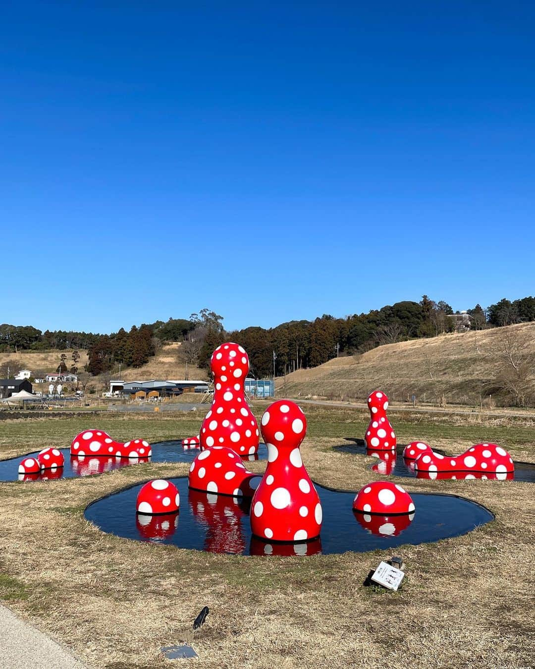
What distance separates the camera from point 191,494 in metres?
13.7

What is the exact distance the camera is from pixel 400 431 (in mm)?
27578

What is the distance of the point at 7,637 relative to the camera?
5.95 m

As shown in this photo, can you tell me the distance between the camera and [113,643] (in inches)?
229

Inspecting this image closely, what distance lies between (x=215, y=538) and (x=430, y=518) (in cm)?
436

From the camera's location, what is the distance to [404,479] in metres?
15.6

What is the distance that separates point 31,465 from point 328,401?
4652cm

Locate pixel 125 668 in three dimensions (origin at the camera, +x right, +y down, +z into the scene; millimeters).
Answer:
(-1317, 3086, 5363)

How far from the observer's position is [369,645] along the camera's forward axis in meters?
5.75

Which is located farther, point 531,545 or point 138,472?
point 138,472

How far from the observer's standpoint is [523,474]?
16.8m

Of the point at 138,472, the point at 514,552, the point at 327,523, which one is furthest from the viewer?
the point at 138,472

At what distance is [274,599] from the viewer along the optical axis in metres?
7.00

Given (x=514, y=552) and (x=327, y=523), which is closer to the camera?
(x=514, y=552)

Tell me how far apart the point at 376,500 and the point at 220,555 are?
3974mm

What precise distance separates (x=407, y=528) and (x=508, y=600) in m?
3.80

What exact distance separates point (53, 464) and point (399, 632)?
45.3 feet

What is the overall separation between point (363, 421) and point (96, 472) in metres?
19.2

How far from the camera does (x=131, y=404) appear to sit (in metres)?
60.9

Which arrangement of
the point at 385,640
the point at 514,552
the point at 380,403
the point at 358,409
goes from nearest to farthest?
the point at 385,640 → the point at 514,552 → the point at 380,403 → the point at 358,409

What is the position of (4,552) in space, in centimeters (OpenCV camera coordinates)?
(-406, 336, 893)

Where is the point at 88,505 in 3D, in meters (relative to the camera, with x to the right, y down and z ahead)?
(-3.85, 3.68, 12.50)

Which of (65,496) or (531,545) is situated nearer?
(531,545)
